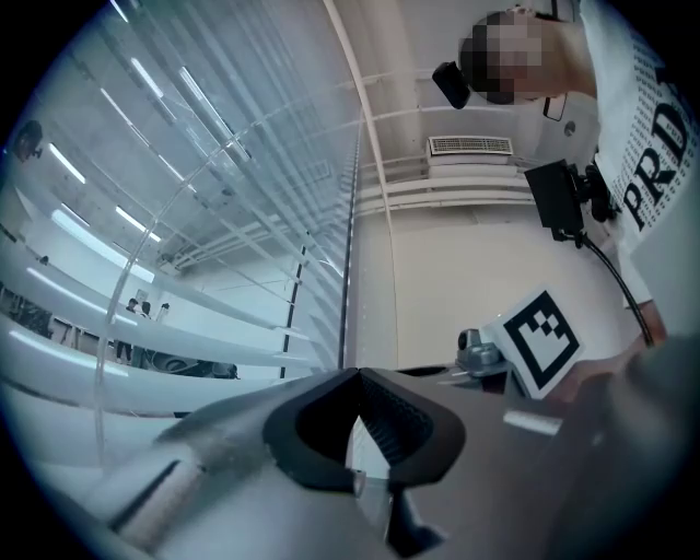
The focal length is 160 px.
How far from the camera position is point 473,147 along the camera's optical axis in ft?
4.583

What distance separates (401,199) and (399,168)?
0.614m

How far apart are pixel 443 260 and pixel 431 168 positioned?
46.72 inches

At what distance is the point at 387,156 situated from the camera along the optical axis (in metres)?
2.031

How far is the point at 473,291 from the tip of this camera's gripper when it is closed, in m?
2.148

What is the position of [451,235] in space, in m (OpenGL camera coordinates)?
(1.387, 0.644, -2.108)

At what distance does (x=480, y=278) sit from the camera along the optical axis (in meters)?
1.746

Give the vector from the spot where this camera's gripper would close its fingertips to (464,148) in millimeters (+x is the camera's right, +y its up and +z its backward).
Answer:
(1316, 1648, -1322)

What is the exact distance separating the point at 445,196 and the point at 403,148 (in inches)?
35.61

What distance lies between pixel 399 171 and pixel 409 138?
0.502m

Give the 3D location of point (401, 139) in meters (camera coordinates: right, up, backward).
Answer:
(0.647, 1.904, -1.766)

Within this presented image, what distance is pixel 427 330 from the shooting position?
1.721 meters

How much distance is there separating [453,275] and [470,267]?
268 millimetres

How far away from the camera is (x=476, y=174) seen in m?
1.617

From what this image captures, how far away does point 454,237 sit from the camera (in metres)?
2.078

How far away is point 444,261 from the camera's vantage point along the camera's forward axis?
1.983m

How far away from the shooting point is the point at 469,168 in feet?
5.212

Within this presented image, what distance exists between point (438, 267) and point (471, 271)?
43.9cm

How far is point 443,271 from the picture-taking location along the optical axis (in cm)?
193.4

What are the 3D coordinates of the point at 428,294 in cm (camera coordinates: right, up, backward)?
(89.5, -16.9, -187.9)
